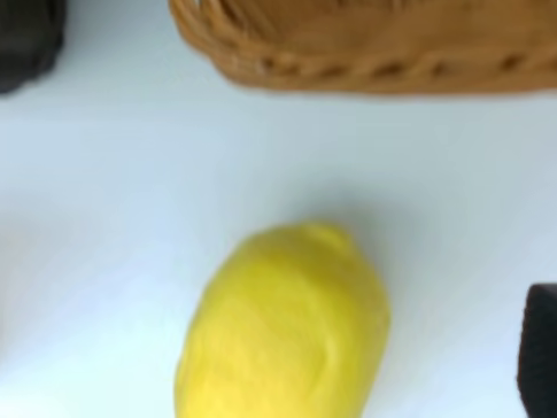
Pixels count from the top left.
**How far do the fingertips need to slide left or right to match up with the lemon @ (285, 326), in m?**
Right by 0.011 m.

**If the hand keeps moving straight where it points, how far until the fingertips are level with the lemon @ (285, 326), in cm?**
About 5.5 cm.

